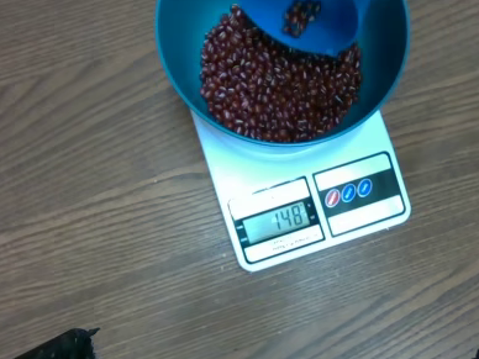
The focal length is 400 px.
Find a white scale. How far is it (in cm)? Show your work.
Location: (311, 196)
Endpoints: (217, 194), (390, 142)
Size in pixels = sqrt((390 - 217)**2 + (194 - 142)**2) = 181 px
True size ~ 15.2 cm
Depth = focal length * true size / size in pixels = 400 * 15.2 / 181 = 33.6 cm
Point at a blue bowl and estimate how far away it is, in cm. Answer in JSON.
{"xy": [190, 9], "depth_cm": 29.2}
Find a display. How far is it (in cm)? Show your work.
Location: (284, 218)
Endpoints: (246, 232), (307, 212)
Size in pixels = sqrt((307 - 246)**2 + (232 - 212)**2) = 64 px
True size ~ 5.3 cm
Depth = focal length * true size / size in pixels = 400 * 5.3 / 64 = 33.1 cm
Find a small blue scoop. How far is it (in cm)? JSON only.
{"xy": [329, 36], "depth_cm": 29.5}
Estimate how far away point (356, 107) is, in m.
0.31
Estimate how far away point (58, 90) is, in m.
0.35
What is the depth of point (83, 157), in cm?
34.7
